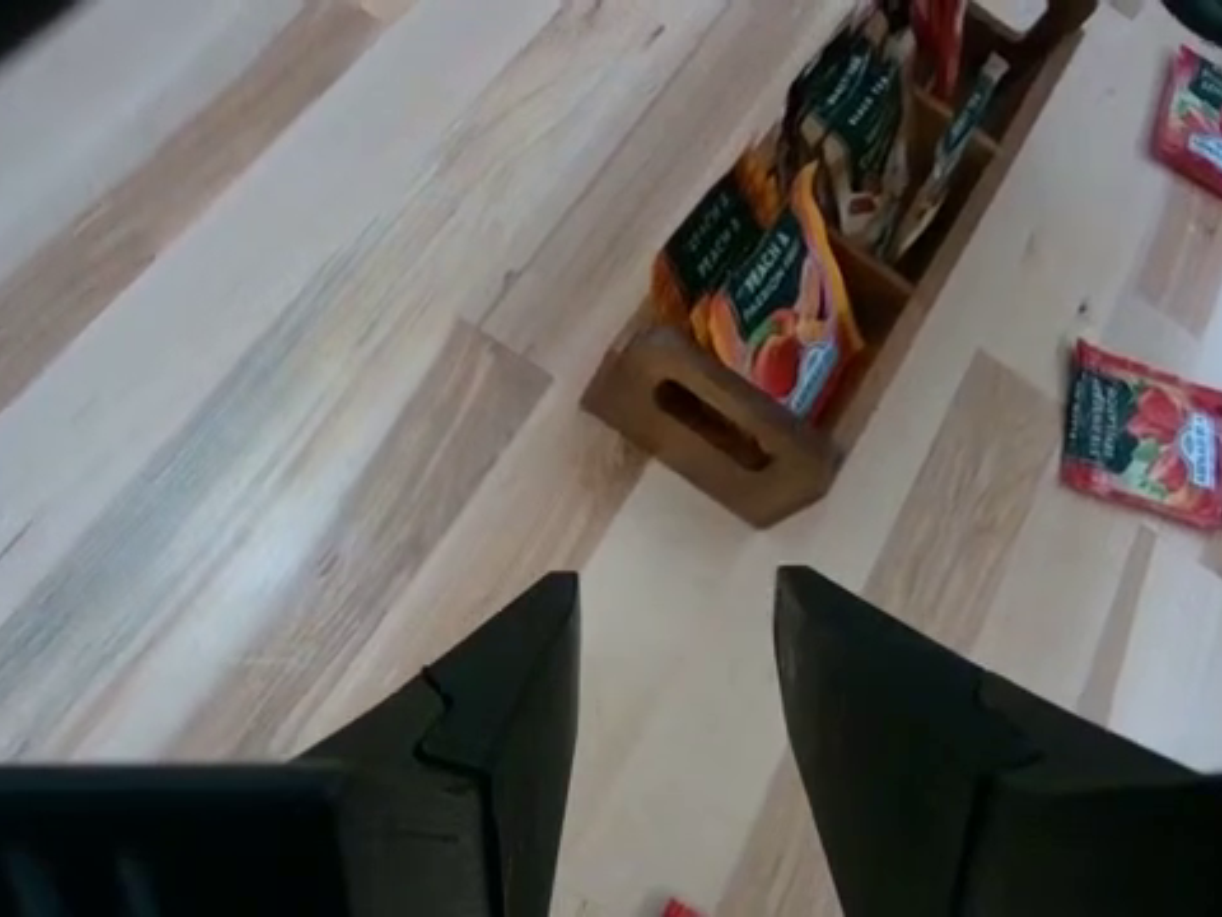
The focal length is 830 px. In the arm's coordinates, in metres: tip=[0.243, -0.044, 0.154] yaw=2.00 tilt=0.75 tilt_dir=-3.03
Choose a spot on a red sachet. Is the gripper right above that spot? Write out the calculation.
Red sachet: pixel (1149, 421)
Spot straight below the gripper: (499, 702)
Error right in the picture ≈ 0.258 m
Error up in the picture ≈ 0.112 m
Picture right, in the arm's axes = (cos(yaw), sin(yaw)) = (cos(2.00), sin(2.00)) = (-0.416, 0.909)
Picture up, in the arm's axes = (-sin(yaw), cos(yaw)) = (-0.909, -0.416)
Move = error right × picture right + error up × picture up = 0.258 × (-0.416, 0.909) + 0.112 × (-0.909, -0.416) = (-0.209, 0.188) m
Target = tip + move = (0.243, -0.044) + (-0.209, 0.188) = (0.034, 0.144) m
Length of the move = √((-0.209)² + 0.188²) = 0.281 m
Lined up (within 0.02 m)? 0.281 ≥ 0.02, so no
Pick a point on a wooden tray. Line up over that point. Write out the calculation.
Wooden tray: pixel (759, 457)
Spot straight below the gripper: (499, 702)
Error right in the picture ≈ 0.074 m
Error up in the picture ≈ 0.073 m
Picture right, in the arm's axes = (cos(yaw), sin(yaw)) = (cos(2.00), sin(2.00)) = (-0.416, 0.909)
Picture up, in the arm's axes = (-sin(yaw), cos(yaw)) = (-0.909, -0.416)
Move = error right × picture right + error up × picture up = 0.074 × (-0.416, 0.909) + 0.073 × (-0.909, -0.416) = (-0.097, 0.037) m
Target = tip + move = (0.243, -0.044) + (-0.097, 0.037) = (0.146, -0.007) m
Length of the move = √((-0.097)² + 0.037²) = 0.104 m
Lined up before moving (within 0.02 m)? 0.104 ≥ 0.02, so no
